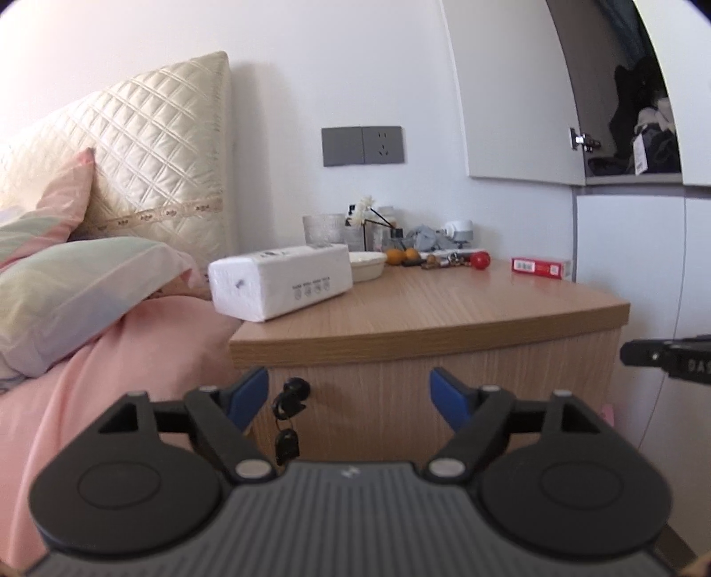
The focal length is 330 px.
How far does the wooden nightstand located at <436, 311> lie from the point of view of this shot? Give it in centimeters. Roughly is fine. About 30 cm from the camera.
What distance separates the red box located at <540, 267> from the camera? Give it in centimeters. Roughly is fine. Roughly 42 cm.
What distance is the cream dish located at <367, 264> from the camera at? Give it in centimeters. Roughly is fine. Maybe 45 cm.
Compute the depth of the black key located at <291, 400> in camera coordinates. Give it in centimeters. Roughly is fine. 25 cm.
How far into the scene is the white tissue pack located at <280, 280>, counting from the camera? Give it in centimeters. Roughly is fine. It's 30 cm away.
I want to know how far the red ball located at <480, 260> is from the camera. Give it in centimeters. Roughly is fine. 49 cm, roughly.
